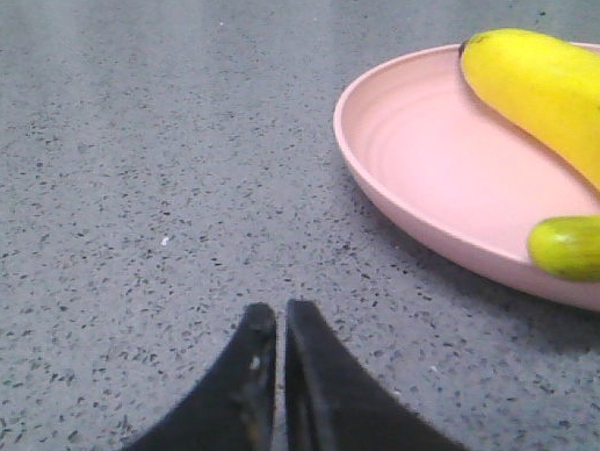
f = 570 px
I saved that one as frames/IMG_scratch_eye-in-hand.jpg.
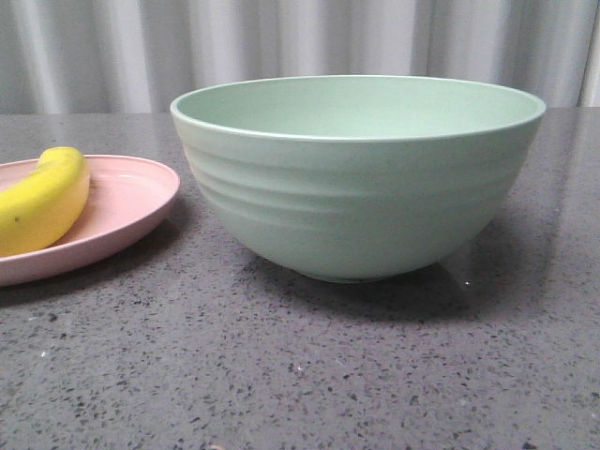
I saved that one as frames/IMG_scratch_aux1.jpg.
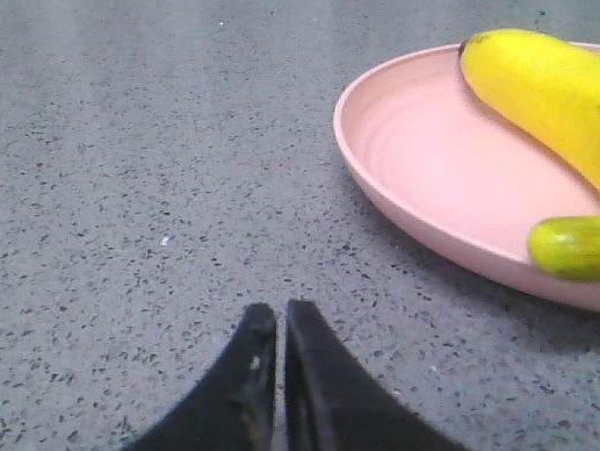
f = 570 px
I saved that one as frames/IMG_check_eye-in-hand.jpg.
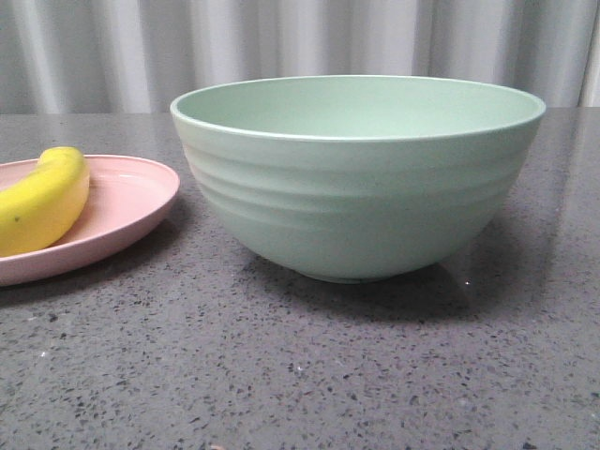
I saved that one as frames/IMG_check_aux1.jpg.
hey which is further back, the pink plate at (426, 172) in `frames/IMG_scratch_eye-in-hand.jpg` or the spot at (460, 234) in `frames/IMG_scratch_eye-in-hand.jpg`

It's the pink plate at (426, 172) in `frames/IMG_scratch_eye-in-hand.jpg`.

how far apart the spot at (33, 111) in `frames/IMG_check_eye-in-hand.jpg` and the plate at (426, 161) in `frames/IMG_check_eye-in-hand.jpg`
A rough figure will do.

I'd say 215 mm.

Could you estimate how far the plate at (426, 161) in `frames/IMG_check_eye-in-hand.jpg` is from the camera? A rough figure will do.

That's 264 mm.

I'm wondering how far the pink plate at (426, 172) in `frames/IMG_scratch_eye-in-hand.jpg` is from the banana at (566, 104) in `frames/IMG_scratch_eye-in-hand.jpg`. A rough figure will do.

About 61 mm.

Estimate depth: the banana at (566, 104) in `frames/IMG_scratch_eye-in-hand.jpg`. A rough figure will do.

240 mm from the camera.

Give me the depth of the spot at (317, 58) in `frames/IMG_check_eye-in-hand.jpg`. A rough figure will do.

About 385 mm.

